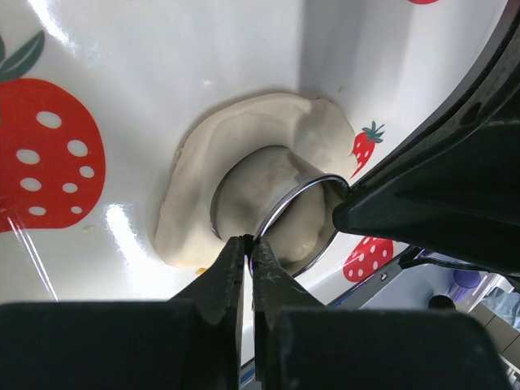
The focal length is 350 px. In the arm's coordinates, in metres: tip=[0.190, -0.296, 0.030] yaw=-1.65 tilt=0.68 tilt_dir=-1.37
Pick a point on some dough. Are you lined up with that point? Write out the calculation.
Dough: at (282, 119)
Where the gripper would land, going straight down: (225, 222)
Error right in the picture ≈ 0.035 m
Error up in the picture ≈ 0.038 m
Picture right, in the arm's axes = (cos(yaw), sin(yaw)) = (cos(-1.65), sin(-1.65)) = (-0.079, -0.997)
Picture up, in the arm's axes = (-sin(yaw), cos(yaw)) = (0.997, -0.079)
Move = error right · picture right + error up · picture up = 0.035 · (-0.079, -0.997) + 0.038 · (0.997, -0.079) = (0.035, -0.038) m
Target = tip + move = (0.190, -0.296) + (0.035, -0.038) = (0.225, -0.334) m
Length of the move = √(0.035² + (-0.038)²) = 0.052 m
Lined up (within 0.02 m)? 0.052 ≥ 0.02, so no
